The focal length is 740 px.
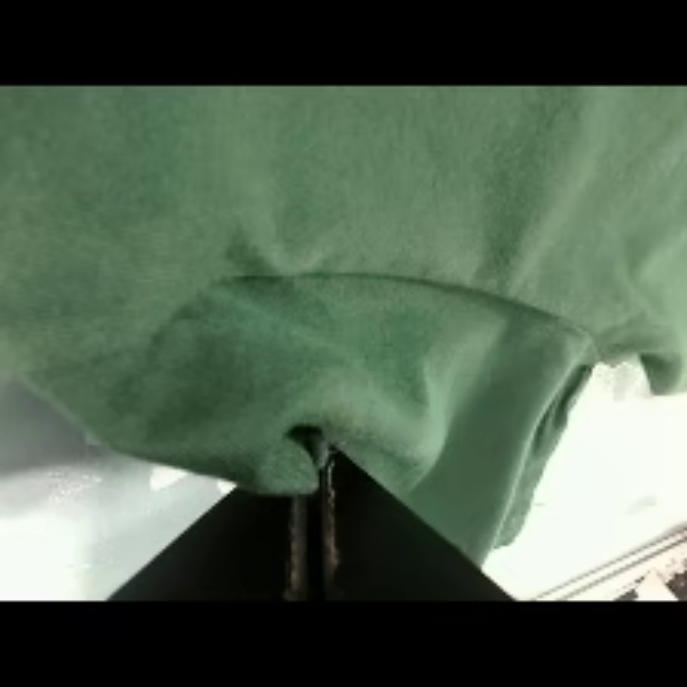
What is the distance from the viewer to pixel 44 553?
0.489ft

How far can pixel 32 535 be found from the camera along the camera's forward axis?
144 millimetres

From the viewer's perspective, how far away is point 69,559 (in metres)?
0.15

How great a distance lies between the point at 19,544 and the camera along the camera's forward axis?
0.471 ft

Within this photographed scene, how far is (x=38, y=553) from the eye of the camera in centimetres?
14.8
